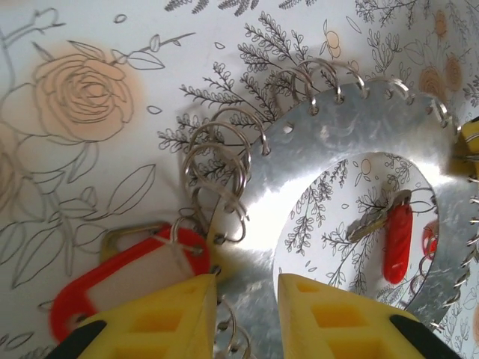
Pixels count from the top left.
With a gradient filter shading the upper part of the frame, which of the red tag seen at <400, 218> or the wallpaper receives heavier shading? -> the wallpaper
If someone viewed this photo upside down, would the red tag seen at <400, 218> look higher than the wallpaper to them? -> yes
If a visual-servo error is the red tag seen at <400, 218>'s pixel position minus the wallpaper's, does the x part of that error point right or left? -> right
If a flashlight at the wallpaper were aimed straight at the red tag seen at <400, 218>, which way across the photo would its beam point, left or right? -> right
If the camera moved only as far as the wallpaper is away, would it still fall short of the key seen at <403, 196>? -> yes
